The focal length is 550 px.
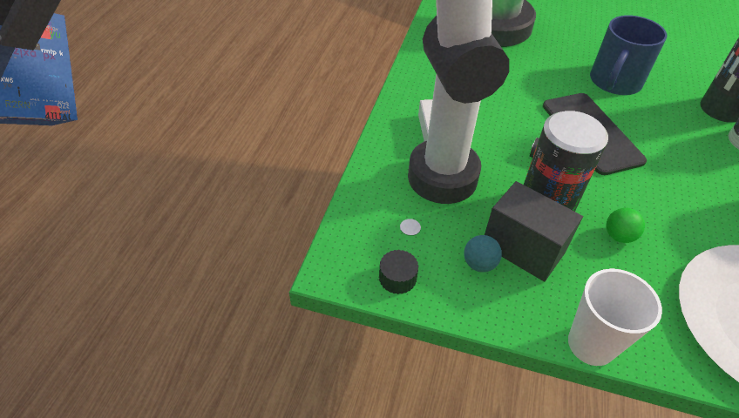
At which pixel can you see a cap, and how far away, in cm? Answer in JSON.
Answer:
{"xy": [398, 272], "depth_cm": 57.3}

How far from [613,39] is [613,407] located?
2.903 ft

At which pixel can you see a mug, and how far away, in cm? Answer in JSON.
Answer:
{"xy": [627, 54], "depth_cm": 75.8}

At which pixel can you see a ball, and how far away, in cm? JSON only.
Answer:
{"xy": [483, 253], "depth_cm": 57.5}

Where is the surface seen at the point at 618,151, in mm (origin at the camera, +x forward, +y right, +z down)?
(723, 325, -76)

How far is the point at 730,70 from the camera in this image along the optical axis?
73.8 centimetres

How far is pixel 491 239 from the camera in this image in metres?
0.586

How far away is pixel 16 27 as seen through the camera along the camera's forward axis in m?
0.372

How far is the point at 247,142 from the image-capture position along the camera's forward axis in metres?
1.828

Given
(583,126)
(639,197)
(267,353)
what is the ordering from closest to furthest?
(583,126) < (639,197) < (267,353)

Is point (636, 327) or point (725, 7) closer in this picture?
point (636, 327)

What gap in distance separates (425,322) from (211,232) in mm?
1140

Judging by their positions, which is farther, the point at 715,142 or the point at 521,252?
the point at 715,142

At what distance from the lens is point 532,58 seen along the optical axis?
0.870 meters

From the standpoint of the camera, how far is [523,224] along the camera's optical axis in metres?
0.564

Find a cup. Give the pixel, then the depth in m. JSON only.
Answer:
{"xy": [617, 307], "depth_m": 0.531}

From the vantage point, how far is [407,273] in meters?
0.572

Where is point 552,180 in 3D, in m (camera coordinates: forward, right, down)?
(0.596, 0.197, -0.031)

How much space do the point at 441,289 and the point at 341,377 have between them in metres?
0.797

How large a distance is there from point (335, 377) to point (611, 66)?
89.9cm

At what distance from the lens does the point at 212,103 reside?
1956 millimetres
